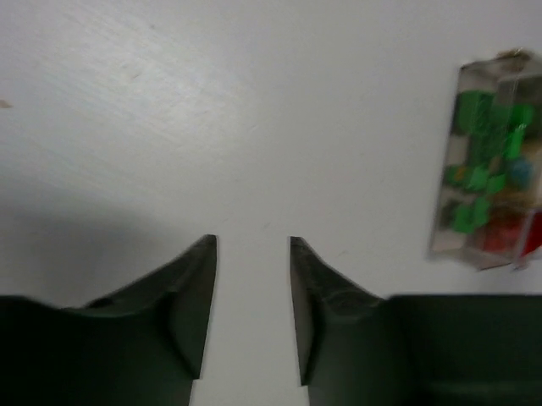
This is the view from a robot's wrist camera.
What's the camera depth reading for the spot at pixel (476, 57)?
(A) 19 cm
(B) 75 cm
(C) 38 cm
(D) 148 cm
C
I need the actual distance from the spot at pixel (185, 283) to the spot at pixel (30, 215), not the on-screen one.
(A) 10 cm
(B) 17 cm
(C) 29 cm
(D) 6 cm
B
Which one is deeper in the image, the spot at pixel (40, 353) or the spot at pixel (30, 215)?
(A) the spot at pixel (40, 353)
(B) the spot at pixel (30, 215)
B
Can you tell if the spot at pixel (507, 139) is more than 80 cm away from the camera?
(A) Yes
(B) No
B
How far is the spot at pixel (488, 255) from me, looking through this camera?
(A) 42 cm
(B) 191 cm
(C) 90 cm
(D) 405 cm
A
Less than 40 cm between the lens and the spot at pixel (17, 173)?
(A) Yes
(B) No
A
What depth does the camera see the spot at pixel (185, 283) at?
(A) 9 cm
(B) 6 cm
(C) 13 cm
A
